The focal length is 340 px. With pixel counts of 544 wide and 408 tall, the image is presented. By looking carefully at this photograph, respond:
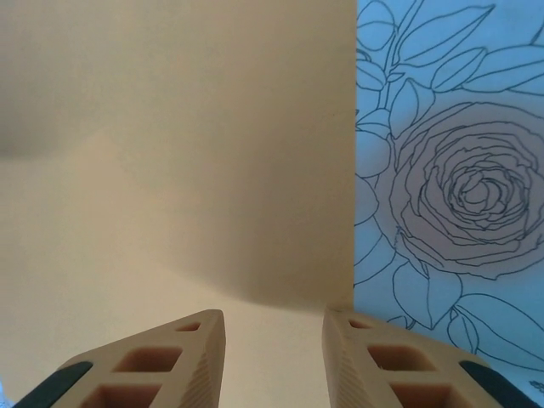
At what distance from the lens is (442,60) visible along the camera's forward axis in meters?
0.068

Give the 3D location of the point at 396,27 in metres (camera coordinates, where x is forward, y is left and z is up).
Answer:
(0.070, -0.026, 0.037)

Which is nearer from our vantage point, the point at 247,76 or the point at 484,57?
the point at 484,57

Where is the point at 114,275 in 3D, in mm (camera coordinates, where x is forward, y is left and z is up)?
(126, 60, -27)

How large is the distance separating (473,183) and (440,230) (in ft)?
0.041

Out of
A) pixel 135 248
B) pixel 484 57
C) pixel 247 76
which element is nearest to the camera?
pixel 484 57

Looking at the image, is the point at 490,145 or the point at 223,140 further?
the point at 223,140

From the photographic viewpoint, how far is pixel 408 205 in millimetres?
77

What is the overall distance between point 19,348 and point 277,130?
181mm

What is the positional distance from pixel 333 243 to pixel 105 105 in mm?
83

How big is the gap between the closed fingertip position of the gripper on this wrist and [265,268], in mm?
16

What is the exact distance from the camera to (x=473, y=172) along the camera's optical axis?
7.0 cm

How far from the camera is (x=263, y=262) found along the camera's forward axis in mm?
97

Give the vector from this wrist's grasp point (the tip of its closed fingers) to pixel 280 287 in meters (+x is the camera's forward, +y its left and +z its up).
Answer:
(0.004, -0.002, 0.010)

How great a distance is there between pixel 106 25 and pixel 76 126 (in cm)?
3.5

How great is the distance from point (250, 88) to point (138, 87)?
0.124 feet

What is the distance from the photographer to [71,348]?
15.1 centimetres

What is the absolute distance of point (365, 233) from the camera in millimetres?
83

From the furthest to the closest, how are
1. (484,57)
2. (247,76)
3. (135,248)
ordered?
(135,248)
(247,76)
(484,57)

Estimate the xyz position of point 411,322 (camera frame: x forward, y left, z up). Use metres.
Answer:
(0.084, -0.035, -0.030)

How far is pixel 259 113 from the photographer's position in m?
0.086

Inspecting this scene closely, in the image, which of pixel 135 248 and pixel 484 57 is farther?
pixel 135 248

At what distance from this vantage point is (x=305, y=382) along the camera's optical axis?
0.102 metres

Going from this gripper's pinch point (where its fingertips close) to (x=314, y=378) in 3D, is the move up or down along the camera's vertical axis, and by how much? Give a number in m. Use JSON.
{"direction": "down", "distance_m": 0.019}

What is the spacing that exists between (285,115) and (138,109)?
0.158ft

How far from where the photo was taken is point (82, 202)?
0.123m

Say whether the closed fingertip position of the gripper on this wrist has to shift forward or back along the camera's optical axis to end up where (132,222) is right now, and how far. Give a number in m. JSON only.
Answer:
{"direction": "forward", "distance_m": 0.021}
